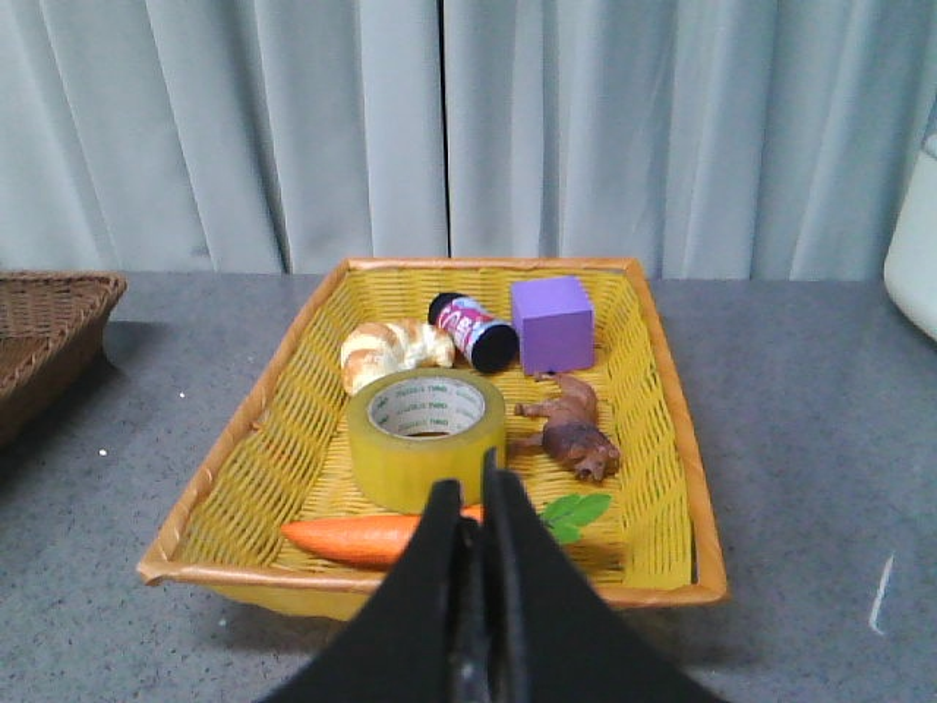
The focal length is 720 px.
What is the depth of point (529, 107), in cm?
73.1
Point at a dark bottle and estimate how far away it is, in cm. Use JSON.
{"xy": [483, 337], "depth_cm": 59.5}
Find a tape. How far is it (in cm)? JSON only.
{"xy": [425, 425], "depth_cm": 54.4}
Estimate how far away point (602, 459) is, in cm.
48.7
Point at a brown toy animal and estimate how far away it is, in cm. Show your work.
Position in the image: (571, 438)
Opposite edges: (519, 403), (613, 444)
Apparent size = √((613 − 519)² + (444 − 403)²) = 103 px
Real size ≈ 7.7 cm
Depth = focal length × real size ÷ apparent size = 720 × 7.7 ÷ 103 = 53.8 cm
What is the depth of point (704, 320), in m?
0.718
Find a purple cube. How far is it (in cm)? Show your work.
Position in the image: (554, 314)
Opposite edges: (516, 328), (593, 321)
Apparent size = √((593 − 516)² + (328 − 321)²) = 77 px
Real size ≈ 6.3 cm
Depth = focal length × real size ÷ apparent size = 720 × 6.3 ÷ 77 = 58.9 cm
